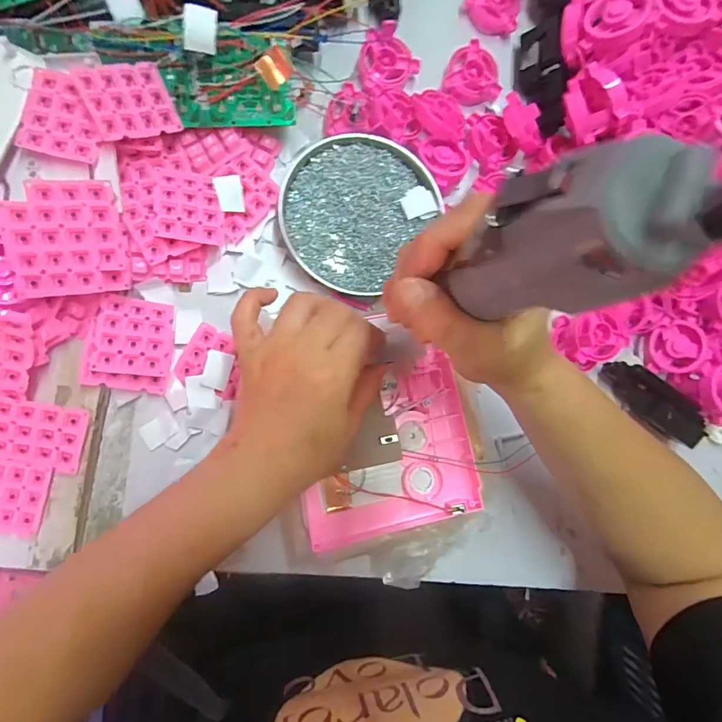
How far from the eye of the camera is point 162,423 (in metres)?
0.344

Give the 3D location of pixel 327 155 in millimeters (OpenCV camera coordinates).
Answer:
(-29, -174, 365)

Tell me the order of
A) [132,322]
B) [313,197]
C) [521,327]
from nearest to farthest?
[521,327], [132,322], [313,197]

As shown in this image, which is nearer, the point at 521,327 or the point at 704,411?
the point at 521,327

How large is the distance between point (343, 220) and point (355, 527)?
25.1 centimetres

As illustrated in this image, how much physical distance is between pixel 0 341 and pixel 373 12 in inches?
16.01

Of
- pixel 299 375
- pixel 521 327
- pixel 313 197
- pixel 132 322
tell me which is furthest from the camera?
pixel 313 197

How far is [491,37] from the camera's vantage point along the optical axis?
419 millimetres

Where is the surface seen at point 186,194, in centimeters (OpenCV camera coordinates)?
(-13.6, -13.0, 33.6)

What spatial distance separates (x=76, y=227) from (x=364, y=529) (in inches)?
11.38

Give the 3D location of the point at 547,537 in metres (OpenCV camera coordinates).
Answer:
(0.166, 0.158, 0.386)

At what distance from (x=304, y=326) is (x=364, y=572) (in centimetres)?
21.9

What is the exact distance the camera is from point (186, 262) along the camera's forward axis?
1.139 ft

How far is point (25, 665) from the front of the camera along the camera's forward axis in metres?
0.232

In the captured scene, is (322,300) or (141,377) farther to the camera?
(141,377)

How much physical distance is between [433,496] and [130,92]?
37.6cm

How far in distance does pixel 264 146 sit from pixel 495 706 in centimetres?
41.9

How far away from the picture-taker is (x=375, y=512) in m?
0.325

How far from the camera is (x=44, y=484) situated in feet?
1.024

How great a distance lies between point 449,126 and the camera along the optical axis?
14.65 inches

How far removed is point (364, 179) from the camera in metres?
0.372

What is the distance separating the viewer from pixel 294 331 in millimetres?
266

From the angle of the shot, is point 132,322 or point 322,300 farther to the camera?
point 132,322
